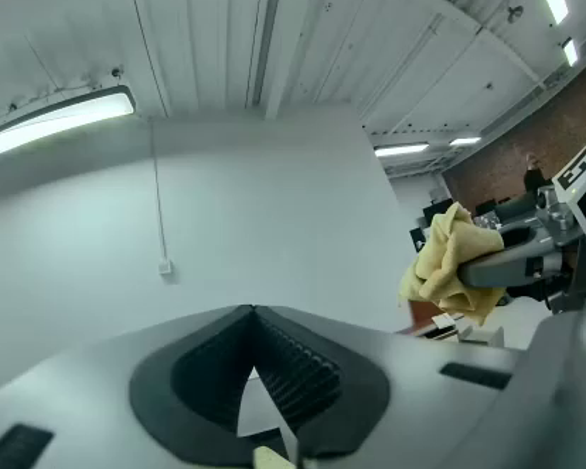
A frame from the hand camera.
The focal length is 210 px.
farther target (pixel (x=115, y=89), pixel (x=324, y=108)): Pixel (x=324, y=108)
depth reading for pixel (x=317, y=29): 1.18 meters
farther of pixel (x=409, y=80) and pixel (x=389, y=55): Pixel (x=409, y=80)
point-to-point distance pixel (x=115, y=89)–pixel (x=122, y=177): 0.73 meters
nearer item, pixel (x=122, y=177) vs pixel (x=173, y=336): Pixel (x=173, y=336)
